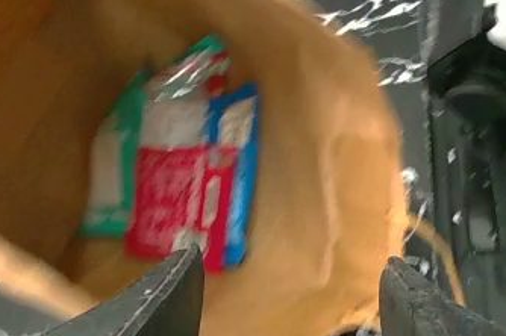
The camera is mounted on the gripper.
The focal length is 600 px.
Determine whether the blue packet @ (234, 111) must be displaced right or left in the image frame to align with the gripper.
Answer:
right
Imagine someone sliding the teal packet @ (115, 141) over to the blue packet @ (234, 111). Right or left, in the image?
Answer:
right
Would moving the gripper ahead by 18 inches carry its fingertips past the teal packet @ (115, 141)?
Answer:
yes
